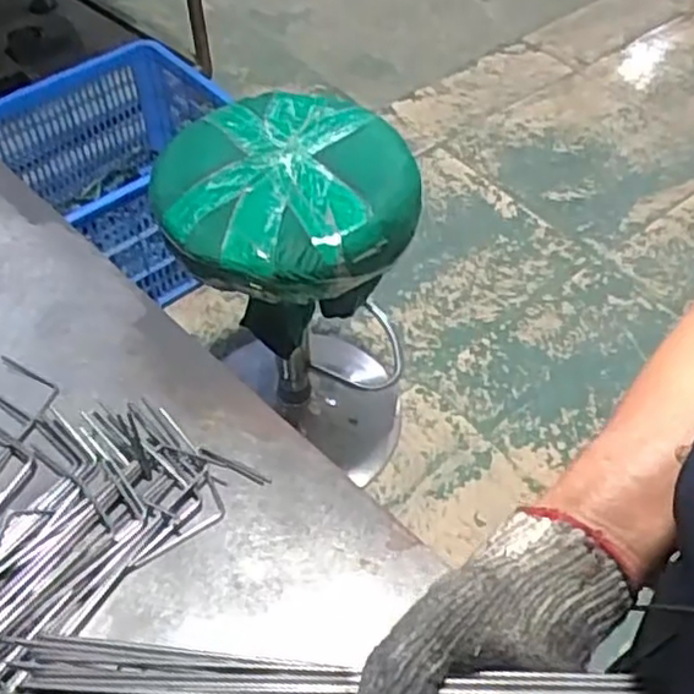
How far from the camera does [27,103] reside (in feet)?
5.14

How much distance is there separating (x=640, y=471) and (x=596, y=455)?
0.066ft

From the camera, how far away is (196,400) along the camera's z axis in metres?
0.63

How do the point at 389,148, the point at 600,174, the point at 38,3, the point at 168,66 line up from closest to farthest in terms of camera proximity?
the point at 389,148, the point at 168,66, the point at 600,174, the point at 38,3

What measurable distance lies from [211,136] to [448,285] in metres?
0.71

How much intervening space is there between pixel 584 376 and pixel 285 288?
0.75 m

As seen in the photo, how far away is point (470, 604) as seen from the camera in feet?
1.03

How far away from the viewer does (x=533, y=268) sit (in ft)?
5.44

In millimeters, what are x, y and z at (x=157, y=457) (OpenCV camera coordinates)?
(-134, 78, 572)

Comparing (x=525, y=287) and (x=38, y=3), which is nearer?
(x=525, y=287)

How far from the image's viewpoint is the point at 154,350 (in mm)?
666

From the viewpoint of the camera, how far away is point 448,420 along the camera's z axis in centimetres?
144.7

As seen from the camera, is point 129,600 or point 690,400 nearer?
point 690,400

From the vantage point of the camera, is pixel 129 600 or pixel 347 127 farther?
pixel 347 127

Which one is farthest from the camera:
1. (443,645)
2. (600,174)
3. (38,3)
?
(38,3)

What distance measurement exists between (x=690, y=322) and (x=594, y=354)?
1.19 metres

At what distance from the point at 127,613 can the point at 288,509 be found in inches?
4.90

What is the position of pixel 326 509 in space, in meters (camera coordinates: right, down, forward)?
(-0.015, 0.114, 0.568)

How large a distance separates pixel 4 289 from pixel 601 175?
1.48 m

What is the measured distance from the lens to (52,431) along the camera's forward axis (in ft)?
1.96

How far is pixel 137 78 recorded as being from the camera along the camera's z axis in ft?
5.45

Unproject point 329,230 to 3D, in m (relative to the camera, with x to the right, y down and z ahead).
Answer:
(-0.020, -0.136, 0.951)

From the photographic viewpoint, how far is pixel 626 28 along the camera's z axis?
219.1 cm
